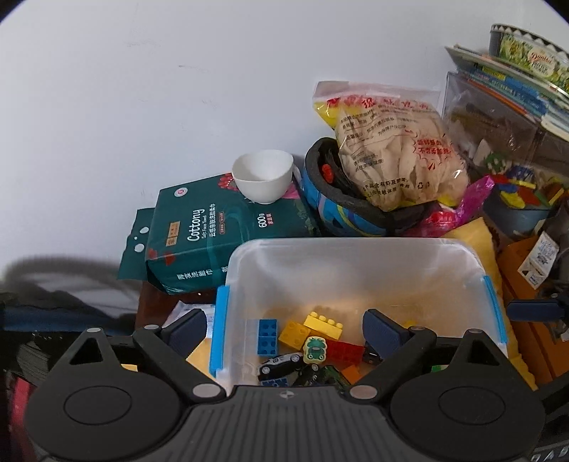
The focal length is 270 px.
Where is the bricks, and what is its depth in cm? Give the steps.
Position in the image: (322, 323)
Endpoints: (305, 318), (341, 334)
Size in pixels = sqrt((341 - 305)**2 + (334 - 318)**2) = 39 px
Real size ~ 5.1 cm
Depth = focal length * real size / size in pixels = 270 * 5.1 / 39 = 35.3 cm
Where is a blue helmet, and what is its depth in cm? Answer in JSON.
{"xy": [341, 216], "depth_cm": 39.5}
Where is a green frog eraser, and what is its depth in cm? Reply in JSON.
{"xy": [313, 349], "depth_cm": 30.1}
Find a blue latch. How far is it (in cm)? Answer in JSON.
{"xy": [218, 330], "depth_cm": 21.1}
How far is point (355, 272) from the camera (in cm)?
30.3
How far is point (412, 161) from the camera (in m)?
0.347
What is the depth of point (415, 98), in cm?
42.6
